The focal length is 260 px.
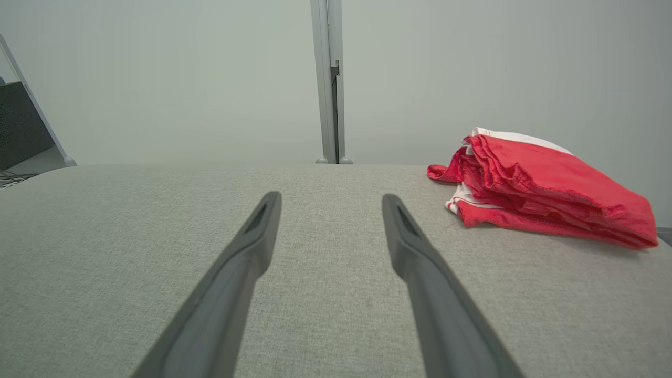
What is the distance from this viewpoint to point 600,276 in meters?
0.219

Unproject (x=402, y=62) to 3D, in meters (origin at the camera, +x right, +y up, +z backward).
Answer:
(0.159, 0.286, -0.594)

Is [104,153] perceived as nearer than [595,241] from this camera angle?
No

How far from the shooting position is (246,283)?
7.0 cm

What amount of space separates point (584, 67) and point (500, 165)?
0.517 m

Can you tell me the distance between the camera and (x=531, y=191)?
24.8 cm

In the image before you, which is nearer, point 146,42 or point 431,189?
point 431,189

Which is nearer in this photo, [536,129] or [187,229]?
[187,229]

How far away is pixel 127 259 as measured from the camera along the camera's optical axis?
25.9cm

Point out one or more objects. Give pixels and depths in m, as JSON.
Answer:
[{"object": "garment", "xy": [541, 189], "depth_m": 0.242}]

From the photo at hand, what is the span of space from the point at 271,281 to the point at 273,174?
221mm

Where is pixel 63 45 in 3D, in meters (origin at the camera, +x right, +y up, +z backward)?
(-0.773, 0.398, -0.682)

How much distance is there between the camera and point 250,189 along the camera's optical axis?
37.2 centimetres

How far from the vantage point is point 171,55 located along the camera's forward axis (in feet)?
2.162

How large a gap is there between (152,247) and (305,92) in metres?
0.510

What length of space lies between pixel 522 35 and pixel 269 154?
0.681m

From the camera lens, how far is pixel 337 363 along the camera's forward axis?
0.172 m

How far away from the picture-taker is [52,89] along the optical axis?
0.762 metres
